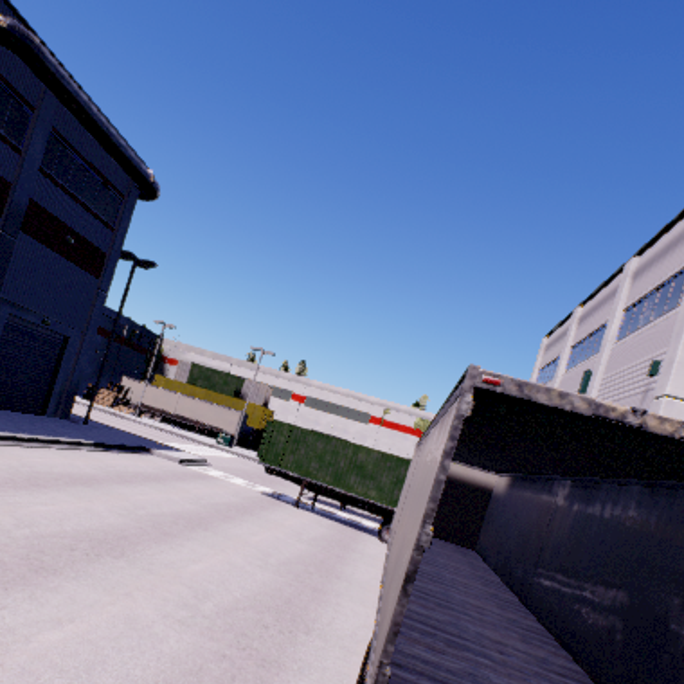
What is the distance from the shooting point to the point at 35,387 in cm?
2760

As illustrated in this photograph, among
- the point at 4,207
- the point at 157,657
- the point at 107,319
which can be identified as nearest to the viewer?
the point at 157,657

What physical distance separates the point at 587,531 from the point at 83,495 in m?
11.6

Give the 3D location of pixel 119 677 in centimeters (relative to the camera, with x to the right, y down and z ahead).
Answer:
(-245, 372, 564)

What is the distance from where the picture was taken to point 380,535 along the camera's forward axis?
23.5m

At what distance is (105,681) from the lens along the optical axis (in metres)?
5.46

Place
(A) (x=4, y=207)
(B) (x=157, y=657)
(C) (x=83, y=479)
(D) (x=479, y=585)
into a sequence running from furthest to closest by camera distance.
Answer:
(A) (x=4, y=207)
(C) (x=83, y=479)
(D) (x=479, y=585)
(B) (x=157, y=657)

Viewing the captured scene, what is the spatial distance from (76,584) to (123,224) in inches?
1068

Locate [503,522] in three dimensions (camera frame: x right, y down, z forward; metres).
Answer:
(4.20, 4.92, 15.57)

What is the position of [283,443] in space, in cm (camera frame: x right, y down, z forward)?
(-284, 490, 2654)

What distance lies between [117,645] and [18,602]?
1.49 meters

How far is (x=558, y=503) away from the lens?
11213mm

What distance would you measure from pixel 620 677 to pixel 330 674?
365 cm

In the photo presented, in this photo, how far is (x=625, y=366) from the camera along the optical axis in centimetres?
2483

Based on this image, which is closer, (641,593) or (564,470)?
(641,593)

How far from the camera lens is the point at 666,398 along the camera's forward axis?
19.3 m

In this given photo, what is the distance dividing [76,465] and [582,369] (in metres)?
24.9

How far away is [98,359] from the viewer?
6597cm

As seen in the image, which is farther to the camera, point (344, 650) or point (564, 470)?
point (564, 470)

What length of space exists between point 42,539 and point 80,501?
13.1 feet

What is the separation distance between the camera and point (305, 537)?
61.1ft

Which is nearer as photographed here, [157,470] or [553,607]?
[553,607]

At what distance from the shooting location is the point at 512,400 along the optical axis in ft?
15.7
